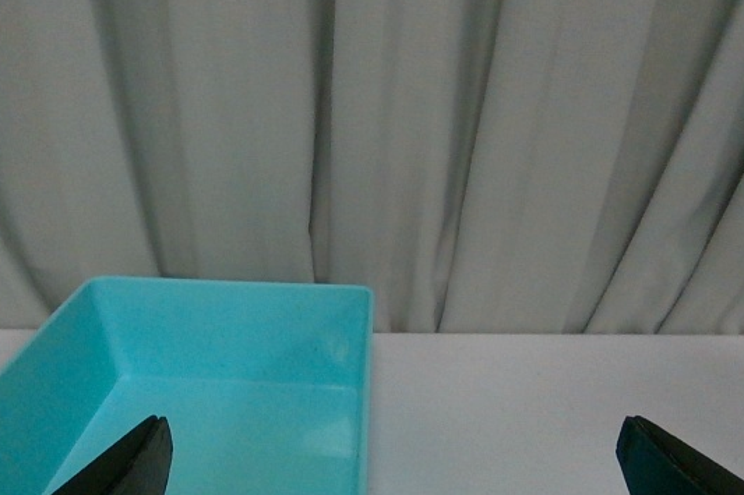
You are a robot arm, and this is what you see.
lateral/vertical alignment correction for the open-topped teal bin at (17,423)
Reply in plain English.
Translate 22.3 cm to the left and 18.6 cm down.
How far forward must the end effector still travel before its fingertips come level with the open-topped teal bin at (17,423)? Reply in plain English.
Roughly 20.5 cm.
